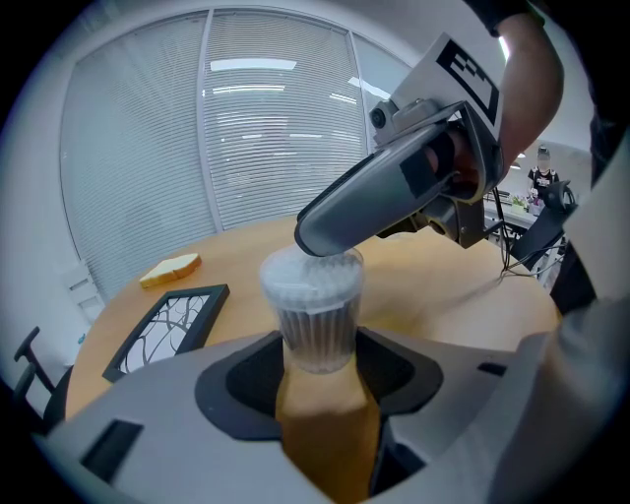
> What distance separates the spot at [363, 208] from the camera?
0.07 m from the camera.
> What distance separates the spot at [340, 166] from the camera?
0.93 m from the camera.
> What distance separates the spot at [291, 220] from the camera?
0.66 m from the camera.
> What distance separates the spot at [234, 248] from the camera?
0.37 m from the camera.
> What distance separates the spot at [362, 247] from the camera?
0.29 m from the camera.
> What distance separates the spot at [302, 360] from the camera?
0.09 m from the camera.
